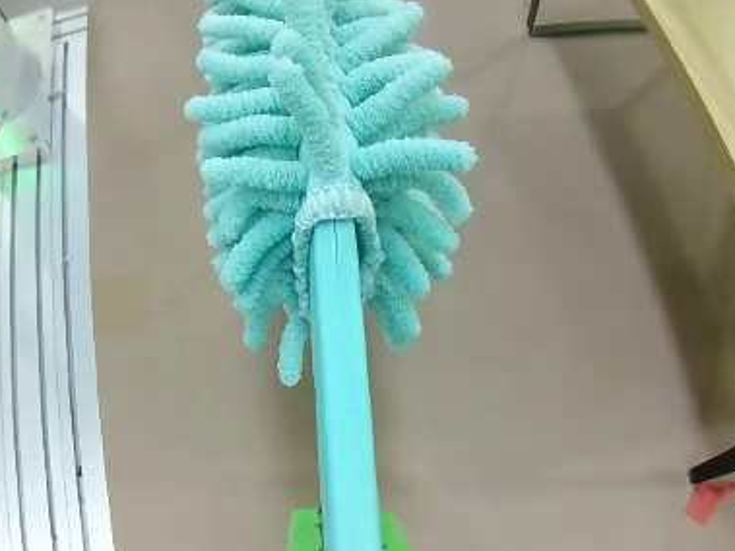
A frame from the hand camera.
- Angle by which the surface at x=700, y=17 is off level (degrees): 1
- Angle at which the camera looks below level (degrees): 64
